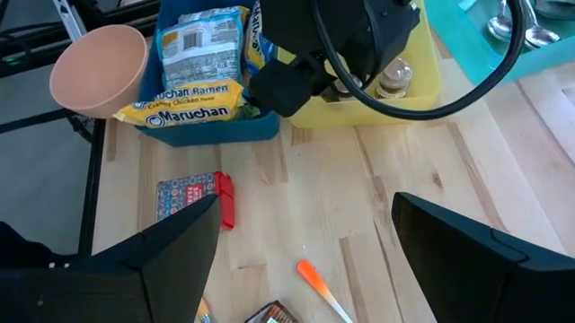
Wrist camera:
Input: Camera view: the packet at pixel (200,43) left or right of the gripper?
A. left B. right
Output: A
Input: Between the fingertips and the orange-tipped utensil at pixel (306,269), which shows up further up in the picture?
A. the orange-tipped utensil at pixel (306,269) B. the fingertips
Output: B
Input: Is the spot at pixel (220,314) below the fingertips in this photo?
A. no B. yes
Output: B
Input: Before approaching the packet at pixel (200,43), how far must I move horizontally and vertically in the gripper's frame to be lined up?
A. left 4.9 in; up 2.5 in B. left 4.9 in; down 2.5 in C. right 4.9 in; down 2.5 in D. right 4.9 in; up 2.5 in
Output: A
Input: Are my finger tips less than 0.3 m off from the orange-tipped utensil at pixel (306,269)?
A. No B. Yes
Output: B
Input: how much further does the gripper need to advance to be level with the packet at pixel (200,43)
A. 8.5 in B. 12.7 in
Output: B
